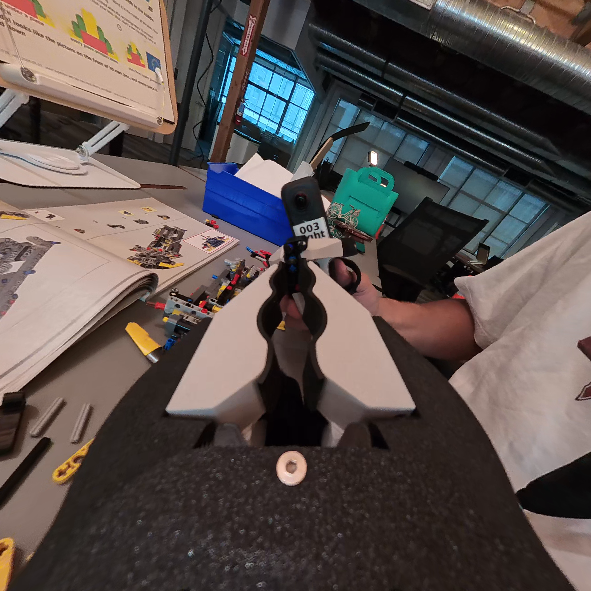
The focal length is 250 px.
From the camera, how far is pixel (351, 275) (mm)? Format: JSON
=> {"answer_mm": 231}
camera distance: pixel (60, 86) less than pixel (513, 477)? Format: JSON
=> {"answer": false}
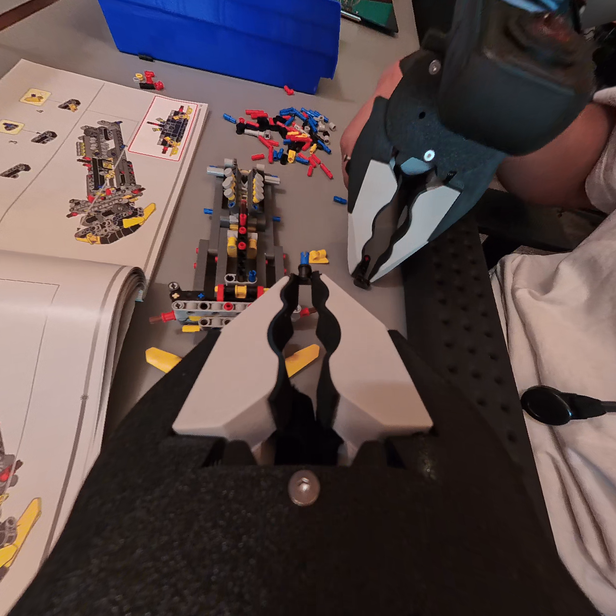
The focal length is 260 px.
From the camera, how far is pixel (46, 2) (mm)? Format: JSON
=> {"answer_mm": 345}
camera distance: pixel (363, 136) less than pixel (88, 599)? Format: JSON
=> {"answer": false}
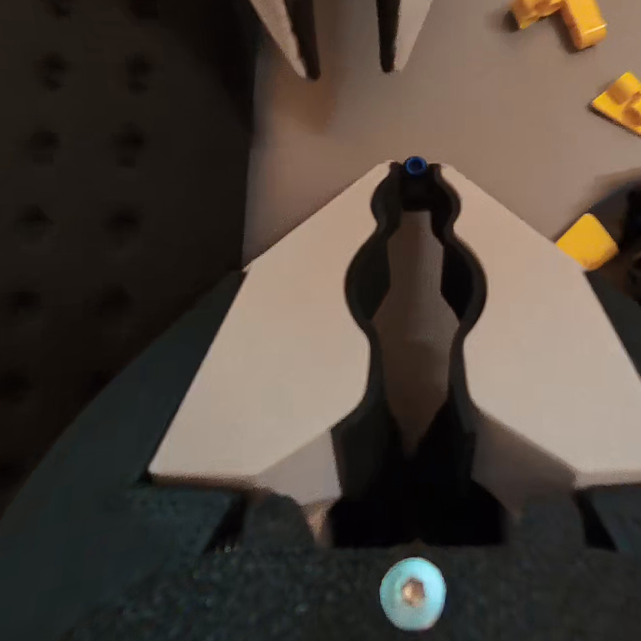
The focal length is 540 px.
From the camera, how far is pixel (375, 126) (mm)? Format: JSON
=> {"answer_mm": 161}
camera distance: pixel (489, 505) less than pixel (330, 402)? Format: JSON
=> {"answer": false}
